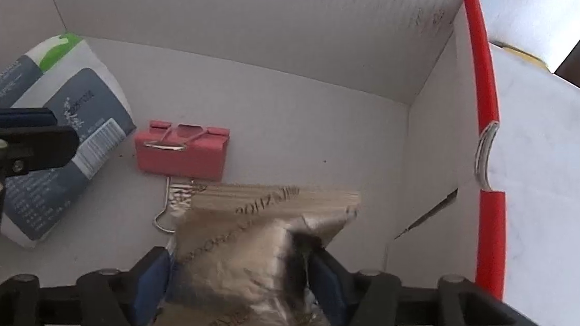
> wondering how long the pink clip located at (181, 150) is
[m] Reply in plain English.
Somewhere around 0.052 meters.
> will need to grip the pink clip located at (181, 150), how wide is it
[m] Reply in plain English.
Best guess: 0.031 meters.
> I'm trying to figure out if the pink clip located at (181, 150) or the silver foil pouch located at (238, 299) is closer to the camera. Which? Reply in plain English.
The silver foil pouch is nearer.
